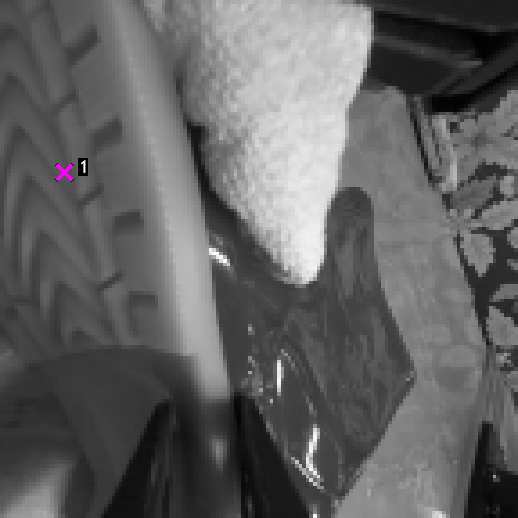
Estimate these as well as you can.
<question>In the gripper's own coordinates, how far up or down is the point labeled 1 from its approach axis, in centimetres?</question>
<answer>7.0 up</answer>
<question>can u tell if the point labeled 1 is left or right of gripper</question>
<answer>left</answer>
